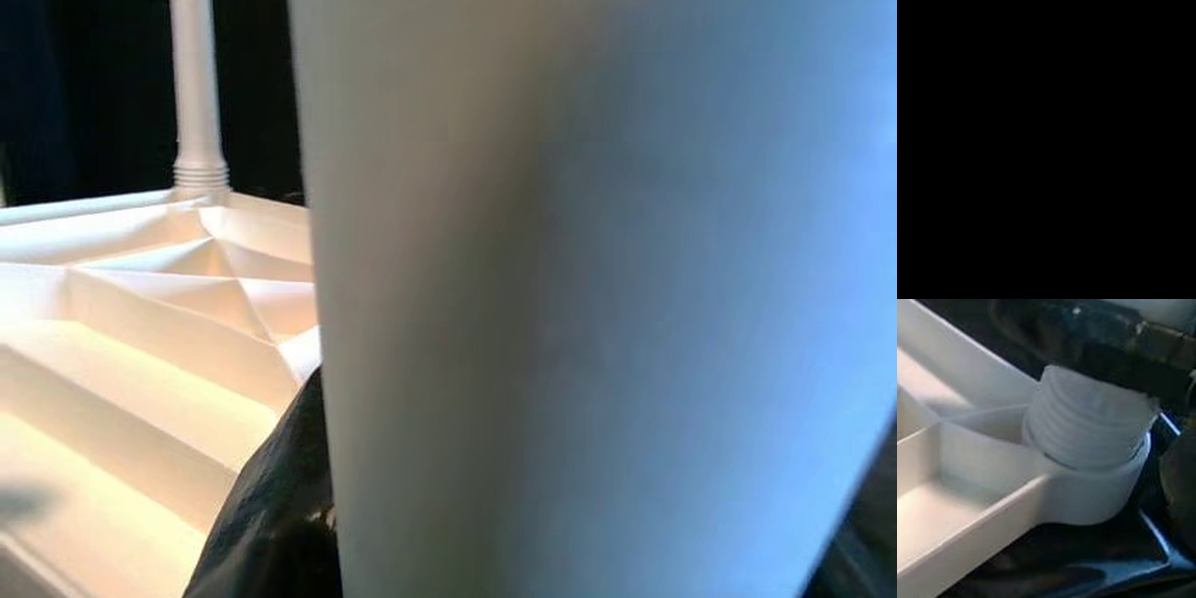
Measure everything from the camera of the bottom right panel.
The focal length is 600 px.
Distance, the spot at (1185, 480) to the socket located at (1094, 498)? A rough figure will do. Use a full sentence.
The socket located at (1094, 498) lies at a distance from the spot at (1185, 480) of about 16 cm.
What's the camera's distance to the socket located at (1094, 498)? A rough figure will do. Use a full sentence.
The depth of the socket located at (1094, 498) is 26 cm.
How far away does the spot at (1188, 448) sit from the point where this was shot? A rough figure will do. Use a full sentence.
The distance from the camera to the spot at (1188, 448) comes out to 10 cm.
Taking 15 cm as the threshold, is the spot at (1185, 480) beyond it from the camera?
no
